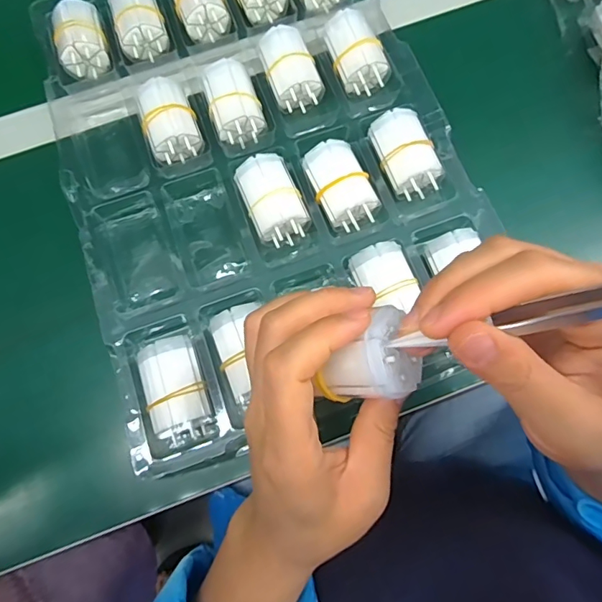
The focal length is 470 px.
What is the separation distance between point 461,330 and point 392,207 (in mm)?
186

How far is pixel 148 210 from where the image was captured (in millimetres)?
354

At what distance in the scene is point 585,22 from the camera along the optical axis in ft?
1.208

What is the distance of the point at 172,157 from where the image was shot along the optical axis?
0.346 m

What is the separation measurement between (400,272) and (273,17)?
0.819ft

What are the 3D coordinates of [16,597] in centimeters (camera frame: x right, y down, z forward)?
(-19.0, 19.6, 32.5)

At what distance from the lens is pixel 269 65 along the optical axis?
0.348m

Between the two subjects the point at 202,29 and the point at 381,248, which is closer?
the point at 381,248

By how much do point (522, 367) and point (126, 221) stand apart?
0.965ft

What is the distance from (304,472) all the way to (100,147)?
306 mm

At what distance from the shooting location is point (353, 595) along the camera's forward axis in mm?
245

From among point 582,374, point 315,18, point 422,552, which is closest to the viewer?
point 582,374

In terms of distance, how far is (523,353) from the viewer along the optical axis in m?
0.165

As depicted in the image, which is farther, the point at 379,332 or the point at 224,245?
the point at 224,245

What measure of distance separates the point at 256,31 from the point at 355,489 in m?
0.354

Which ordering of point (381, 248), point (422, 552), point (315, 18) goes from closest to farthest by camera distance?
point (422, 552) → point (381, 248) → point (315, 18)

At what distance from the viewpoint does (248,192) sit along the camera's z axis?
0.327 meters

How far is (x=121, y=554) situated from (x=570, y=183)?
19.88 inches

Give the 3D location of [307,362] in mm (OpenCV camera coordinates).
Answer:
(2, 23, 179)

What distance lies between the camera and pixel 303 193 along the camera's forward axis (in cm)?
32.9

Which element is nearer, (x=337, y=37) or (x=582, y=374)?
(x=582, y=374)

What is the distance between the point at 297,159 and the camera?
0.336 metres

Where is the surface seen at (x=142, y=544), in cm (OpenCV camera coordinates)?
(-15.7, 23.8, 47.8)
